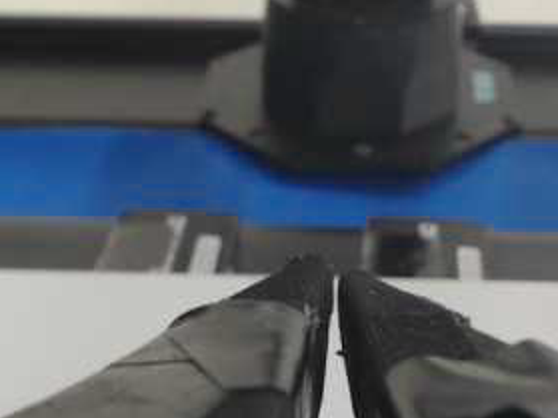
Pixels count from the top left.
Looking at this photo, what's the depth of point (333, 71)? Answer: 733 millimeters
Depth comparison between point (377, 209) and point (455, 253): which is farther? Answer: Point (377, 209)
Tell me by how much point (487, 127) is farther from the camera than point (155, 263). Answer: 298 millimeters
Estimate the camera's range to point (129, 23). Answer: 897 millimeters
Find the depth of point (425, 89). Answer: 750 millimeters
Please estimate how far point (155, 263) lies from point (425, 89). Answer: 326 millimeters
what is distance between point (487, 127) and point (333, 71) Answer: 104 millimeters
Kindly provide the distance between point (377, 209) and point (455, 253). Answer: 215 millimeters
